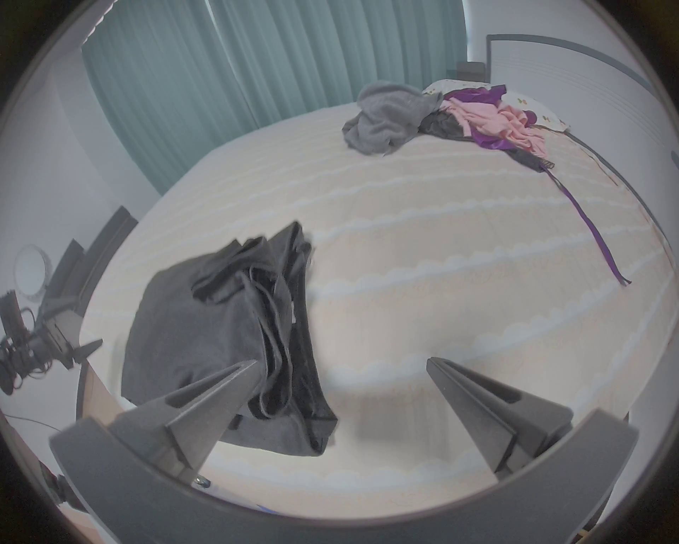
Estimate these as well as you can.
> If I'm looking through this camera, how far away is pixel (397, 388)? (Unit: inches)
4.4 inches.
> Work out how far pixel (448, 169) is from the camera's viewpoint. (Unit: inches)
9.4 inches.
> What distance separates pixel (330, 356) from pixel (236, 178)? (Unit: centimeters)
49.4 centimeters.
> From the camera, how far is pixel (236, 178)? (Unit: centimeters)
41.3 centimeters.
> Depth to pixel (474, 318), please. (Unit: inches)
4.8 inches.
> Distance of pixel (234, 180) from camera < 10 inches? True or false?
False.
